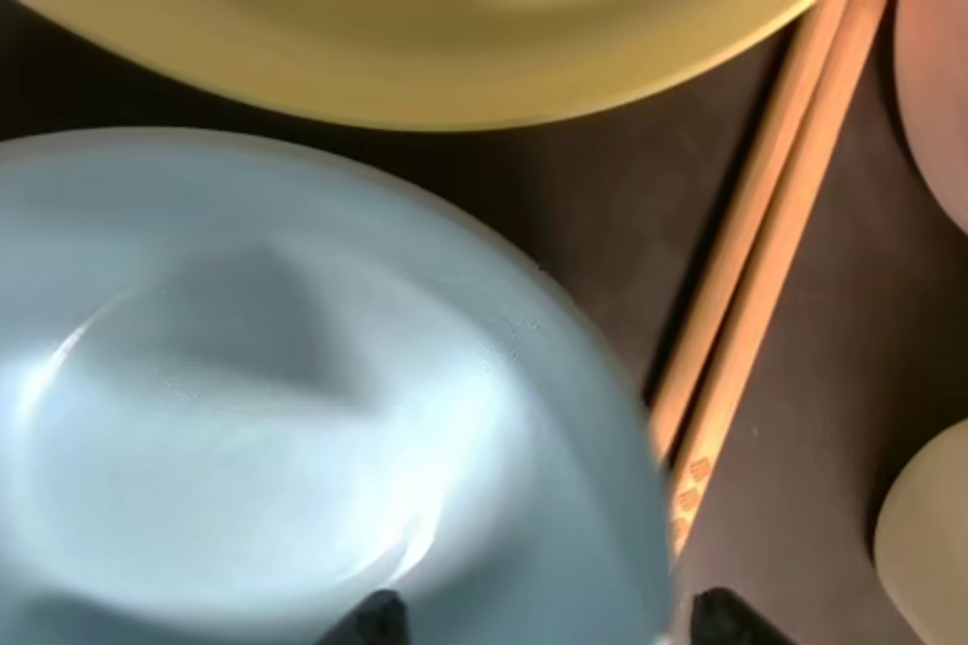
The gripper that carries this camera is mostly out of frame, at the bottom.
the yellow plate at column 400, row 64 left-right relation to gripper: Left
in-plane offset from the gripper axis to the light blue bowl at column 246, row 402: 5.3 cm left, 1.5 cm up
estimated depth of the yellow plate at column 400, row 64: 10.2 cm
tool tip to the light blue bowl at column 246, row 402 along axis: 3.8 cm
